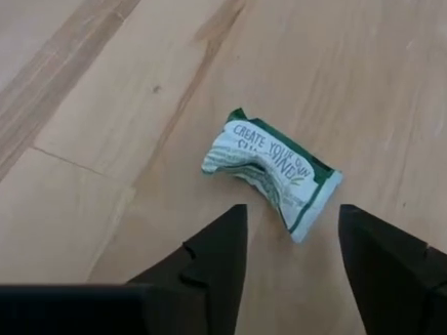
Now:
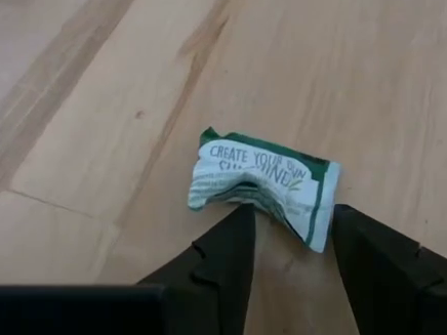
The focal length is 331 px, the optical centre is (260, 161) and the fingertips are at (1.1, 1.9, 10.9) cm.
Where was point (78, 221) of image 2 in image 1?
[97, 181]
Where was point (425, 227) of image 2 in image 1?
[403, 210]
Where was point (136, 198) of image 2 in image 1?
[153, 162]
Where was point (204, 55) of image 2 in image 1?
[218, 41]
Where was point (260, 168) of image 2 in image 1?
[272, 156]
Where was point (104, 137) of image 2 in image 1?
[125, 110]
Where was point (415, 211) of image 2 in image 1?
[397, 199]
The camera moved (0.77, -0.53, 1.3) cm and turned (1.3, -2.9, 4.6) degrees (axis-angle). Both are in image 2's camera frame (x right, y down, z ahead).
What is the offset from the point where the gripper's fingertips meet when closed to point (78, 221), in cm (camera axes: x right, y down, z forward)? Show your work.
In image 1: (97, 181)
Lens distortion: small
With the camera's turn undone = (97, 181) rotated by (-1.3, 2.9, -4.6) degrees = (119, 200)
Disparity in x = 119 − 78 = 41 px
Pixels from centre = 119 − 260 = -141 px
Depth = (focal length × move right − pixels from centre × move ahead) ÷ disparity = (331 × 0.77 − (-141) × 1.3) ÷ 41 = (254.87 − (-183.3)) ÷ 41 = 438.17 ÷ 41 = 10.7 cm
Right of the camera = (x − centre x) × depth ÷ focal length = (78 − 260) × 10.7 ÷ 331 = -5.9 cm
Down from the camera = (y − centre y) × depth ÷ focal length = (221 − 161) × 10.7 ÷ 331 = 1.9 cm
Offset = (right, down, depth) − fingertips = (-5.9, 1.9, 10.7) − (1.1, 1.9, 10.9) = (-7.0, 0.0, -0.2) cm
Would the fingertips close on that exact spot? no
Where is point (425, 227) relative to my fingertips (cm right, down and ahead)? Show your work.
In image 1: (403, 210)
Lens distortion: small
With the camera's turn undone = (403, 210) rotated by (-1.3, 2.9, -4.6) degrees = (428, 206)
Disparity in y = 206 − 227 = -21 px
Pixels from centre = 206 − 161 = 45 px
Depth = (focal length × move down − pixels from centre × move ahead) ÷ disparity = (331 × (-0.53) − 45 × 1.3) ÷ (-21) = (-175.43 − 58.5) ÷ (-21) = -233.93 ÷ (-21) = 11.1 cm
Right of the camera = (x − centre x) × depth ÷ focal length = (425 − 260) × 11.1 ÷ 331 = 5.5 cm
Down from the camera = (y − centre y) × depth ÷ focal length = (227 − 161) × 11.1 ÷ 331 = 2.2 cm
Offset = (right, down, depth) − fingertips = (5.5, 2.2, 11.1) − (1.1, 1.9, 10.9) = (4.4, 0.3, 0.2) cm
Would the fingertips close on that exact spot? maybe
